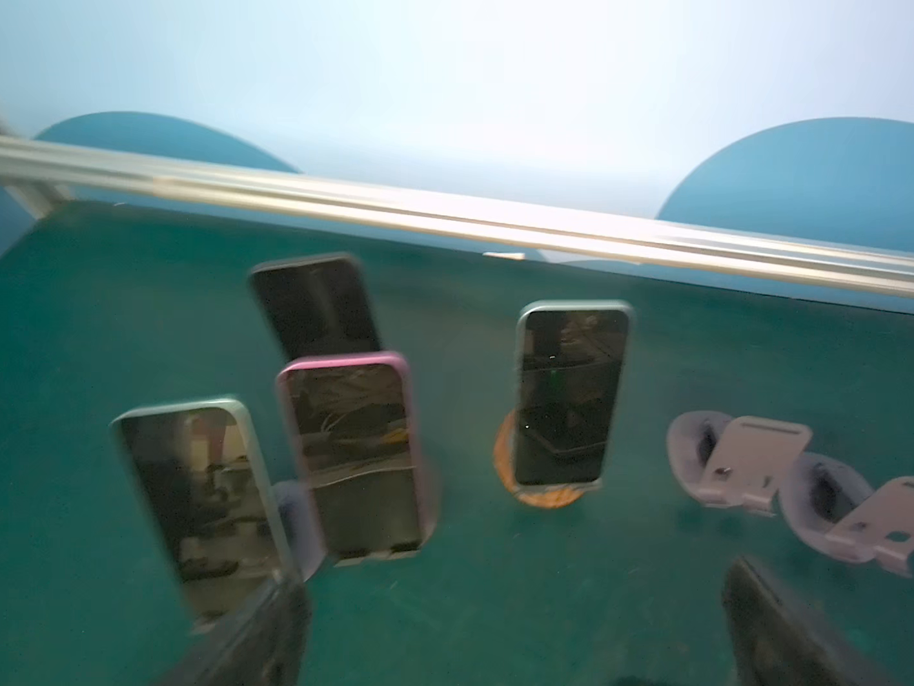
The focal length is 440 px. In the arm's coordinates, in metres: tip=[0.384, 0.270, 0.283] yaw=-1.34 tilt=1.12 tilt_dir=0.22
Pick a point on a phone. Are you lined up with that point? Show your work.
Phone: at (312, 292)
Where the gripper would land if lowered vertically: (497, 661)
Gap right in the picture: about -0.130 m
Gap up in the picture: about 0.191 m
Picture right, in the arm's axes = (cos(yaw), sin(yaw)) = (cos(-1.34), sin(-1.34)) = (0.229, -0.973)
Picture up, in the arm's axes = (-sin(yaw), cos(yaw)) = (0.973, 0.229)
Move = gap right * picture right + gap up * picture up = -0.130 * (0.229, -0.973) + 0.191 * (0.973, 0.229) = (0.156, 0.170) m
Goal = tip + move = (0.384, 0.270) + (0.156, 0.170) = (0.540, 0.440) m
Distance to move = sqrt(0.156^2 + 0.170^2) = 0.231 m
Lined up (within 0.02 m)? 0.231 >= 0.02, so no
